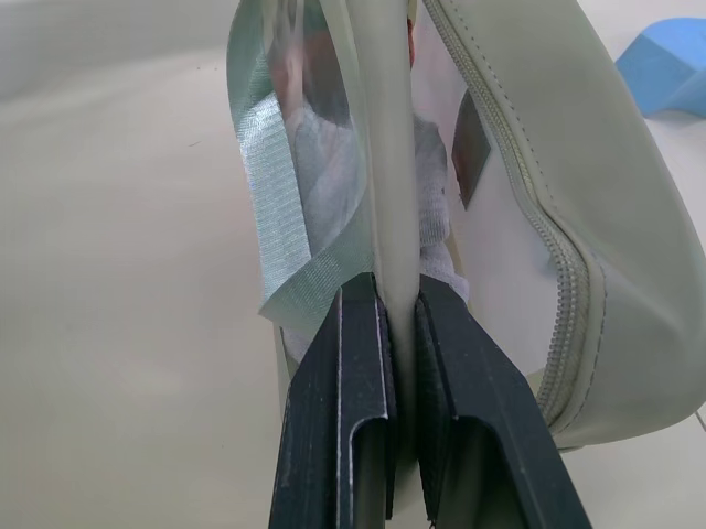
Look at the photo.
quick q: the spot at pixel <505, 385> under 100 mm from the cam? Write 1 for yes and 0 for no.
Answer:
1
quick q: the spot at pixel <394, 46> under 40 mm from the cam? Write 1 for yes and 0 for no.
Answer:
0
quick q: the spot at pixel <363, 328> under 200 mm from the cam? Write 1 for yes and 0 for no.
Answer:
1
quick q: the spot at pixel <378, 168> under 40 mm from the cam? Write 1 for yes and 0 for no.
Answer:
0
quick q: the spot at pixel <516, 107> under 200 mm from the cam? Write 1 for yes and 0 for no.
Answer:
1
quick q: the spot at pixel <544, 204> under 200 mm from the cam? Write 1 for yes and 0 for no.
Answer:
1
